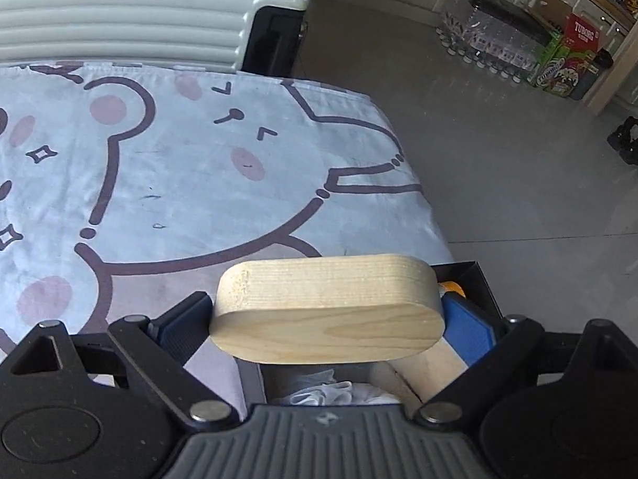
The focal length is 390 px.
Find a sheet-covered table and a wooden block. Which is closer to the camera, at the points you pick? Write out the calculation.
Sheet-covered table: pixel (143, 163), depth ~ 35.3 cm
Wooden block: pixel (327, 310), depth ~ 12.6 cm
Comparison: 12.6 < 35.3
Answer: wooden block
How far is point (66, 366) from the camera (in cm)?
6.6
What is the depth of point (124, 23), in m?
0.389
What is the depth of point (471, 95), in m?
1.108
